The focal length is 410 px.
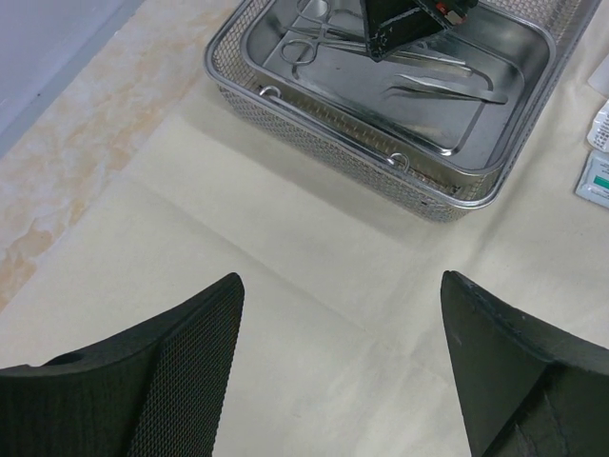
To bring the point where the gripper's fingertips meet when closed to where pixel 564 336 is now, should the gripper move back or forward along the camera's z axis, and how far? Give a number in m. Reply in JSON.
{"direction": "back", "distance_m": 0.066}

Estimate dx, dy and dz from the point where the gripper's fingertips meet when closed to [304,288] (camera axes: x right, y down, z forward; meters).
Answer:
(-0.013, 0.029, 0.190)

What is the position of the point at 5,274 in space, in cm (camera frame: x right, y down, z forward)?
(-25.0, 3.9, 36.6)

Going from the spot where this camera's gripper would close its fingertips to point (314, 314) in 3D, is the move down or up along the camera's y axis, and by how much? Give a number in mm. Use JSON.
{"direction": "down", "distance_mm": 50}

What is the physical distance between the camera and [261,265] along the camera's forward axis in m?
0.347

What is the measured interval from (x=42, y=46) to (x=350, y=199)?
0.335 m

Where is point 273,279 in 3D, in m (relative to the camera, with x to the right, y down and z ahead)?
(-0.025, 0.042, 0.343)

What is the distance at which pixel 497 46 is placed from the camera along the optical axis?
36.8 cm

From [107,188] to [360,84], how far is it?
24.7 cm

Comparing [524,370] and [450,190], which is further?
[450,190]

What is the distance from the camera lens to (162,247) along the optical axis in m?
0.359

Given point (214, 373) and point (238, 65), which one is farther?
point (238, 65)

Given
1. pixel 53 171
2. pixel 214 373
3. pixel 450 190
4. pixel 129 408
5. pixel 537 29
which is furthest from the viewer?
pixel 53 171

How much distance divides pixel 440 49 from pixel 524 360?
0.377m

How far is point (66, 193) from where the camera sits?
15.03 inches

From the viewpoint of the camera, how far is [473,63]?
0.376 meters

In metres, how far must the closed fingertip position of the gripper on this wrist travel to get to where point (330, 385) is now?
0.197

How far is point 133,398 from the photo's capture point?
7.4 cm

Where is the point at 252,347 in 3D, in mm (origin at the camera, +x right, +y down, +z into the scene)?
(-40, 94, 330)

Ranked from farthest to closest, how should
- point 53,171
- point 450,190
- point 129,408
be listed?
point 53,171 > point 450,190 > point 129,408

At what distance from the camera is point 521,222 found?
1.104 feet

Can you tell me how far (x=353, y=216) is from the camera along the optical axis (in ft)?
1.154

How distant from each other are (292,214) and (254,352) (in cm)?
11.7

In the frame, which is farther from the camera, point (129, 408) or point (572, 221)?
point (572, 221)

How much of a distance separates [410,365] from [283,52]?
305 mm

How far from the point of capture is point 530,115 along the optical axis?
11.55 inches

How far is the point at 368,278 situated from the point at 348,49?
220 millimetres
